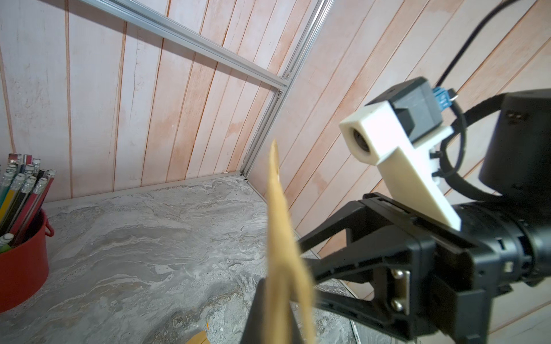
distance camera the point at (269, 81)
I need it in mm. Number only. 620
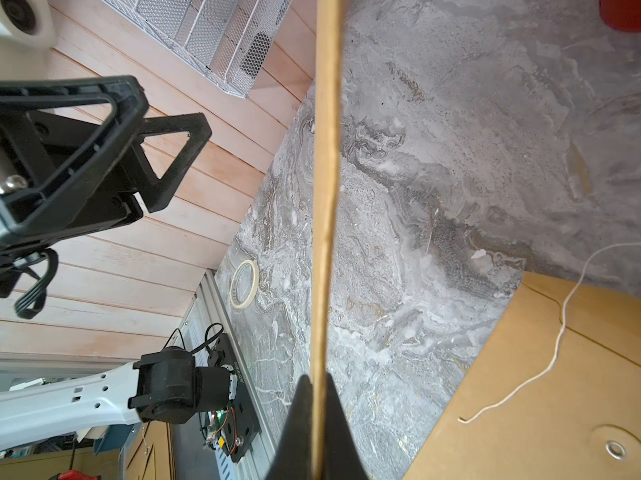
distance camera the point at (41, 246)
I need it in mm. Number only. 155
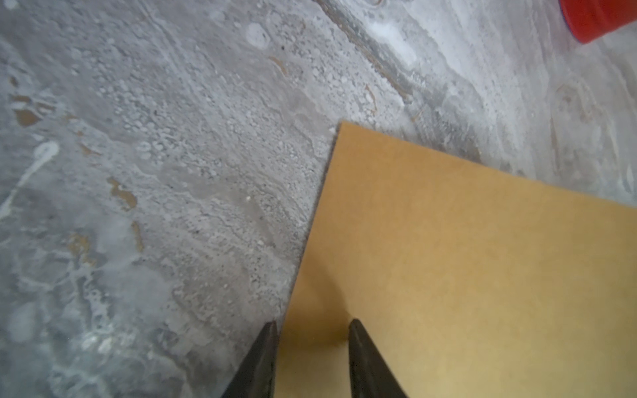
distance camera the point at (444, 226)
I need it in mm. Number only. 116
